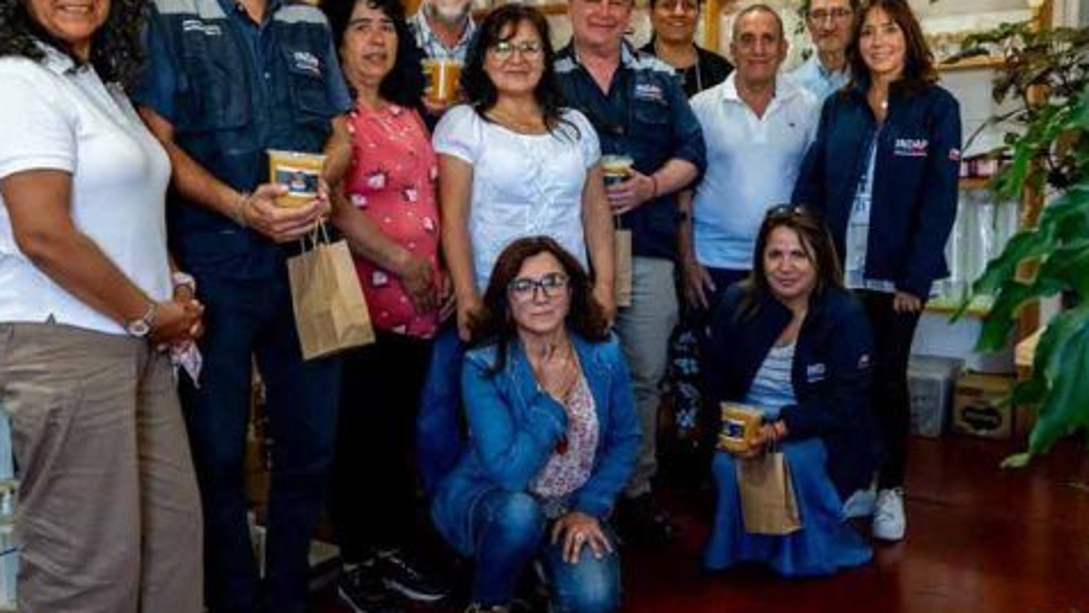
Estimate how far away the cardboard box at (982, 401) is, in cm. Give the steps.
Edges: (982, 372), (982, 438)
Physical span ≈ 26.2 cm
Apparent span = 438 − 372 = 66 px
Focal length ≈ 1130 px
Distance = focal length × physical span ÷ apparent span = 1130 × 26.2 ÷ 66 = 448.6 cm
